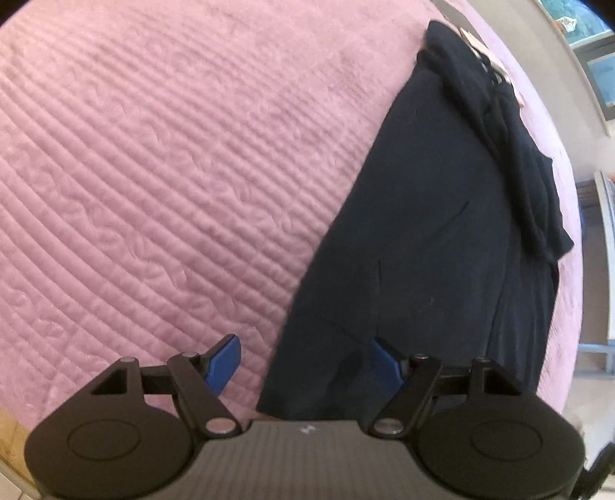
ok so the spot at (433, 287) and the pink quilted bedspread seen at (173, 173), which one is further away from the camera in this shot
the spot at (433, 287)
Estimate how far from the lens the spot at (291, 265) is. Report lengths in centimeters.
about 17.4 centimeters
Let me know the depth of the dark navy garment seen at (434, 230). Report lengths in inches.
about 8.7 inches
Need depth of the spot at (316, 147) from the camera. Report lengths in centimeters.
about 18.9 centimeters
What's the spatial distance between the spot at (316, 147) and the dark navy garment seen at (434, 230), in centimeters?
about 11.7 centimeters
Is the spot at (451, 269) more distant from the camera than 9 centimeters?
yep
